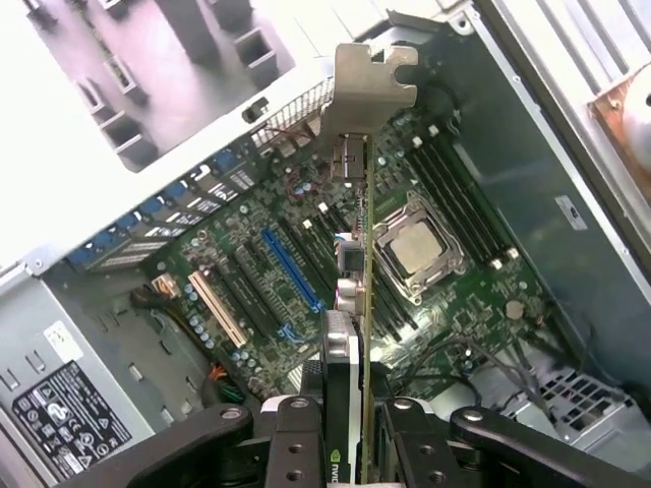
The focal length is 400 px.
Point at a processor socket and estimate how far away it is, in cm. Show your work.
Location: (417, 251)
Edge pixels: (386, 217), (441, 278)
Apparent size = sqrt((441 - 386)**2 + (278 - 217)**2) = 82 px
True size ~ 8.3 cm
Depth = focal length * true size / apparent size = 400 * 8.3 / 82 = 40.5 cm
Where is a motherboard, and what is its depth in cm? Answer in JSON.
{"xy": [249, 277], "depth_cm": 39.6}
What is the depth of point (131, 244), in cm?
30.8
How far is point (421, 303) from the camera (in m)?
0.413
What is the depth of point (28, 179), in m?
0.409
